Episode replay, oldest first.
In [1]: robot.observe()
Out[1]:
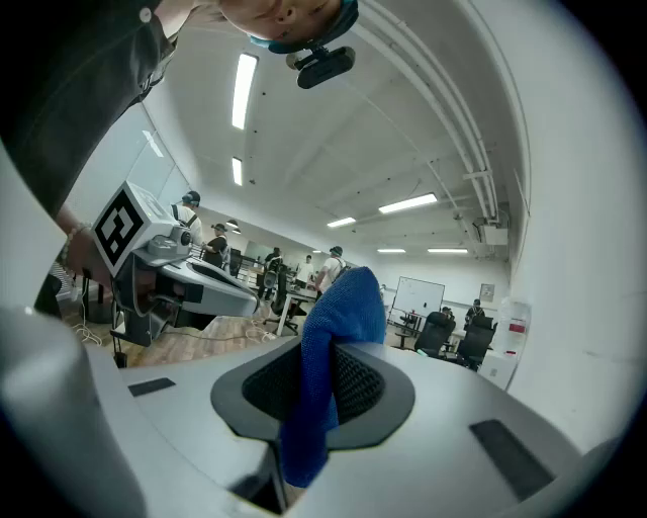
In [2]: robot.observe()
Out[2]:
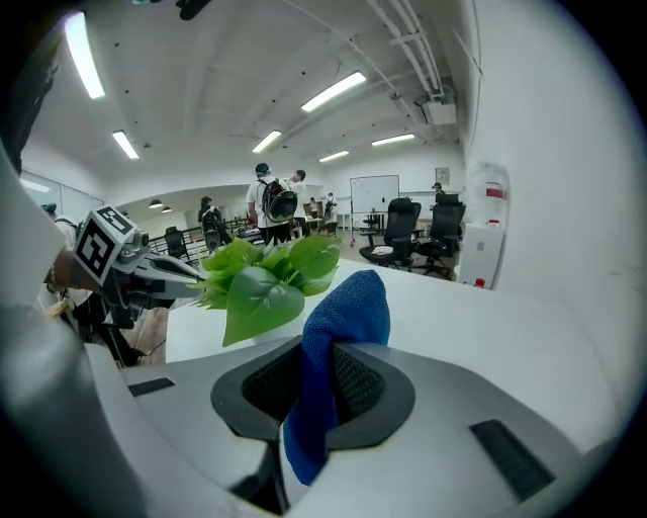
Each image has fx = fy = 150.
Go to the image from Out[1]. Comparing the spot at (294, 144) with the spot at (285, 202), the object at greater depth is the spot at (285, 202).
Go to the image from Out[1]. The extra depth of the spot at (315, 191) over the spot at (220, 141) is 5.4 feet.
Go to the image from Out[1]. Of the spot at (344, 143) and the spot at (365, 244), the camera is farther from the spot at (365, 244).
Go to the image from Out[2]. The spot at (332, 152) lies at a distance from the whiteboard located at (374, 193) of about 9.4 feet.
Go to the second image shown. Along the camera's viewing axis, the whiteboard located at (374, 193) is 11.5 feet out.
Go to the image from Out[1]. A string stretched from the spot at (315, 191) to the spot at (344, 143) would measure 6.5 feet.
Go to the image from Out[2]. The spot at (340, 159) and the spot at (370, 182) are 9.2 feet apart.
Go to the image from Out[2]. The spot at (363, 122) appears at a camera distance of 10.8 feet.
